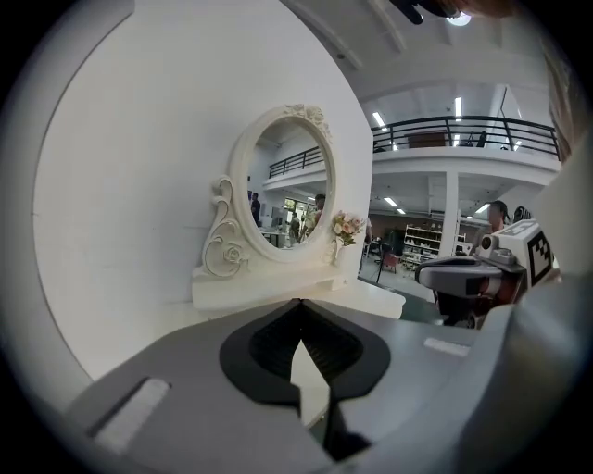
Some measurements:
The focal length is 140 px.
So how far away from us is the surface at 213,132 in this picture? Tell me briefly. Approximately 13.2 inches.
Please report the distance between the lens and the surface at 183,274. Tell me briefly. 14.3 inches or so.
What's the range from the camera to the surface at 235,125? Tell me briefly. Roughly 14.6 inches from the viewpoint.
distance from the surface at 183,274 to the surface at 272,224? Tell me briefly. Roughly 13.9 inches in a straight line.
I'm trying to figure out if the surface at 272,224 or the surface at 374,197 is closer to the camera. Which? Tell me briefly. The surface at 272,224 is closer to the camera.
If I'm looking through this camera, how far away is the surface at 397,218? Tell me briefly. Roughly 180.5 inches.
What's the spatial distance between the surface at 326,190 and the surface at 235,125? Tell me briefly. Straight line: 19.7 inches.
